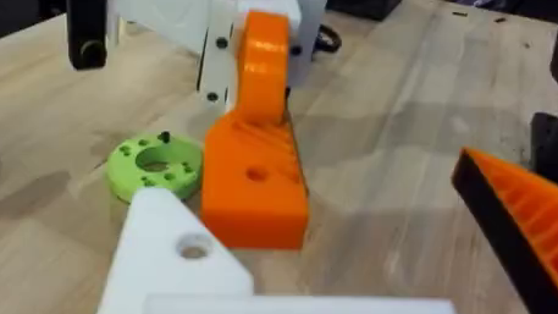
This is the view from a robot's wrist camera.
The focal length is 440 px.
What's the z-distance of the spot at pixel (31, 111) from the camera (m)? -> ~0.481 meters
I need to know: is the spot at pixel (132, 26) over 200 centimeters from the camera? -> No
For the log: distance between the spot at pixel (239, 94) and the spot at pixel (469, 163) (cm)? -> ~9.8 centimeters
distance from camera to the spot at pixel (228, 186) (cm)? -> ~16.1 centimeters
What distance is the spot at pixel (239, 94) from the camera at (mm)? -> ~192 millimeters
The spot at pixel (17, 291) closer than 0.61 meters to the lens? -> Yes
